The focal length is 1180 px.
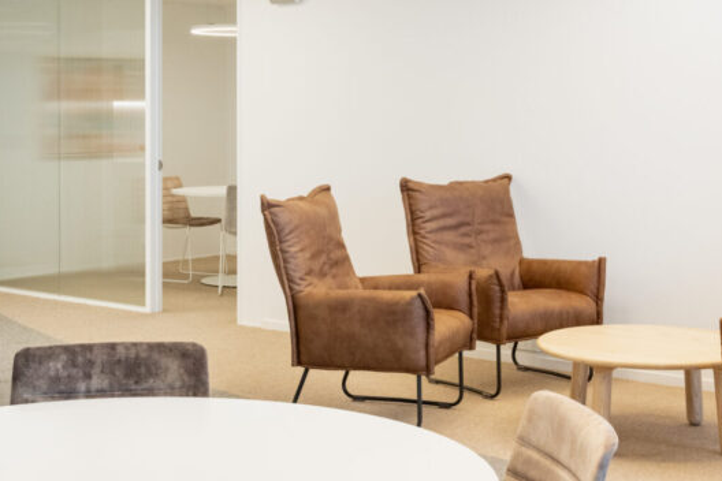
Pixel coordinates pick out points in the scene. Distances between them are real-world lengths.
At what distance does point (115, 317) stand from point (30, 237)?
1.63 m

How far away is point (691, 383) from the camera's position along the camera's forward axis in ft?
16.6

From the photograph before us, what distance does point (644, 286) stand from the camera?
6.02 m

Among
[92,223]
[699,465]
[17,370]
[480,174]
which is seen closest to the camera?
[17,370]

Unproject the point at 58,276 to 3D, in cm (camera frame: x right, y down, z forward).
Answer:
(-229, 27, 928)

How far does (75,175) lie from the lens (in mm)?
9046

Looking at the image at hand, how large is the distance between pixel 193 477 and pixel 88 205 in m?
7.30

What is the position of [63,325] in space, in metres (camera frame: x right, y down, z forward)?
(-1.91, 0.55, 7.89)

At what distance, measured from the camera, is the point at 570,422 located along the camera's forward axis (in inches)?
77.3

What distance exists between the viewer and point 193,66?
32.0 ft

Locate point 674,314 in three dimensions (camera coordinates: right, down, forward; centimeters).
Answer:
(160, 38, 591)

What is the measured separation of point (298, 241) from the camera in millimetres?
5207

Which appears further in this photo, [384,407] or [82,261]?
[82,261]

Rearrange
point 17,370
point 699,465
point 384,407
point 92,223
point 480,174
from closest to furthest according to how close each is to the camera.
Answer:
point 17,370
point 699,465
point 384,407
point 480,174
point 92,223

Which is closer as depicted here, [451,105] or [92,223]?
[451,105]

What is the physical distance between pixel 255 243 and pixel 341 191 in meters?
0.80

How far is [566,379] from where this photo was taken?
6.14 metres

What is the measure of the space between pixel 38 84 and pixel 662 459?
6295 millimetres

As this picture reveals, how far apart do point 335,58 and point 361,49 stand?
8.2 inches

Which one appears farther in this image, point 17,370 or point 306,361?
point 306,361

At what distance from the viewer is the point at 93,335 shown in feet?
24.5

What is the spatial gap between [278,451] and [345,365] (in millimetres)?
3006

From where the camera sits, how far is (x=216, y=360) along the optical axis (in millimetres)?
6616
